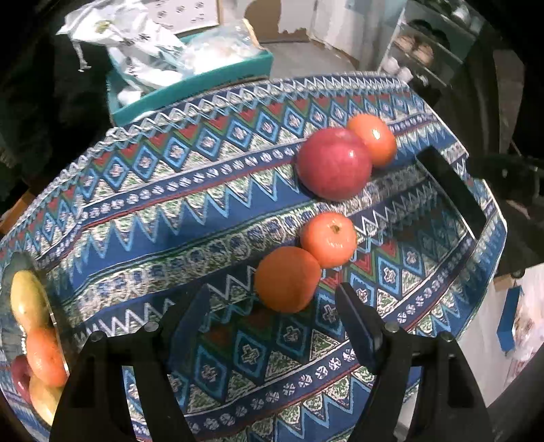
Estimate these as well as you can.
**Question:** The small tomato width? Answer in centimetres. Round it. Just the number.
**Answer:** 4

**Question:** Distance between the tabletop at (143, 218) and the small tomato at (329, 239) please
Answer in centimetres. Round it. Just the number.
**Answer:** 16

